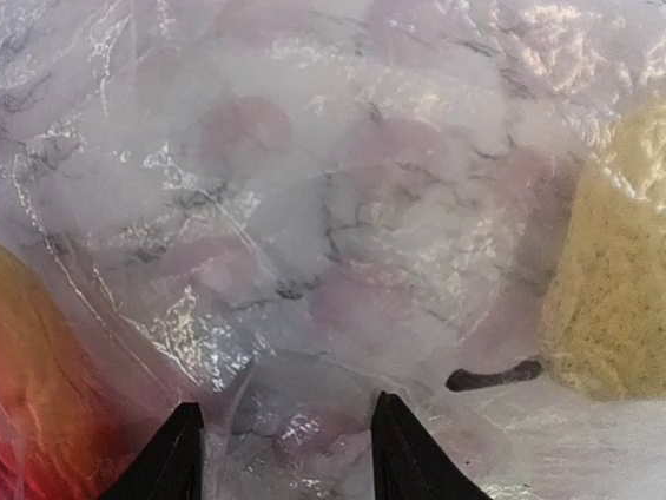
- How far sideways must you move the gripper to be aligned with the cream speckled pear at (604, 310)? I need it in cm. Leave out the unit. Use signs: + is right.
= +9.0
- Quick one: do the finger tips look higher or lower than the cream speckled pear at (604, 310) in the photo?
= lower
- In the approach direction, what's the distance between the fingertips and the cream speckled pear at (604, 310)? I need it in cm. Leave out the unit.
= 0.5
